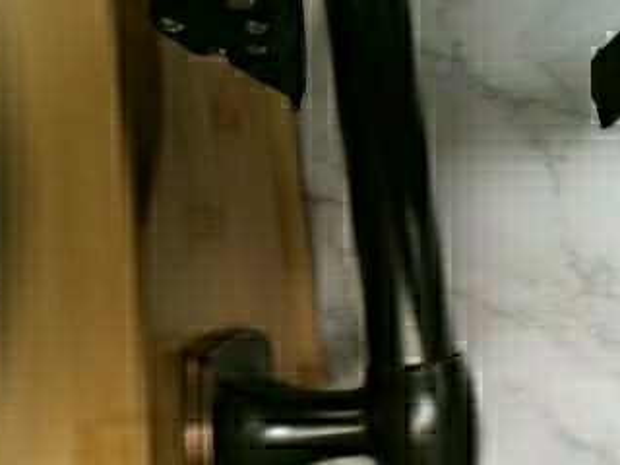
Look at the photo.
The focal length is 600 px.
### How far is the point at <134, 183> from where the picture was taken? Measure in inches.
4.8 inches.

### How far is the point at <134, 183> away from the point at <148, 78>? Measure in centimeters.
2.9 centimeters.

